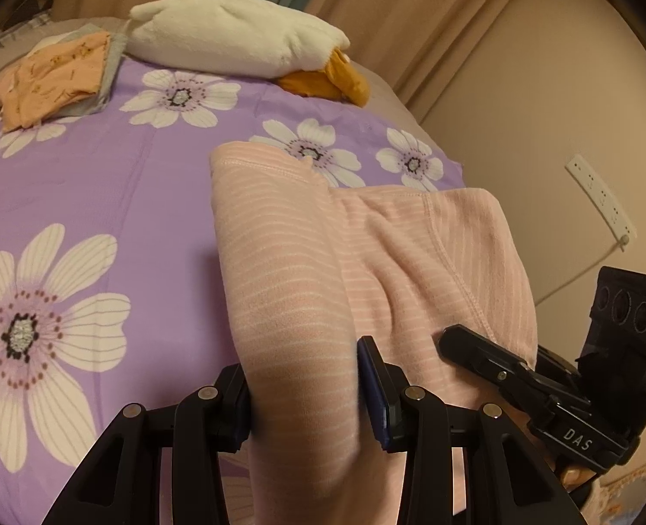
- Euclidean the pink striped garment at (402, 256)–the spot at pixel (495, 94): 1451 mm
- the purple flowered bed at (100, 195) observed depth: 237 mm
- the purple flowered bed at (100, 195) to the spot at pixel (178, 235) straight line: 131 mm
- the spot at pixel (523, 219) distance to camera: 894 mm
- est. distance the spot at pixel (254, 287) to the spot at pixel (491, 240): 155 mm
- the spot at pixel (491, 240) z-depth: 156 mm
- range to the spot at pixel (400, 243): 162 mm
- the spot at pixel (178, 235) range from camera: 261 mm
